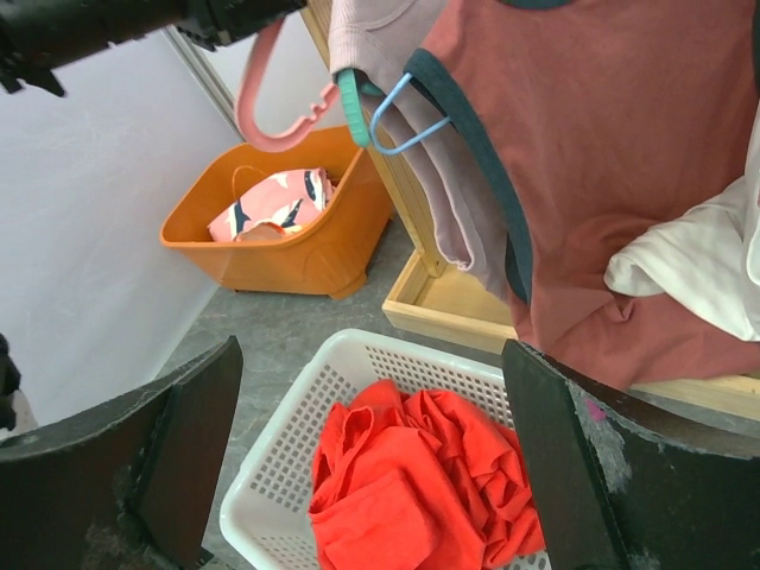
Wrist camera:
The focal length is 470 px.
The lateral offset of the red cloth @ 420,480 from the gripper fingertips is 4.2 centimeters to the right.
Ignoring sideways offset, the red cloth @ 420,480 is ahead of the fingertips along the gripper's pointing direction by 6.0 centimeters.
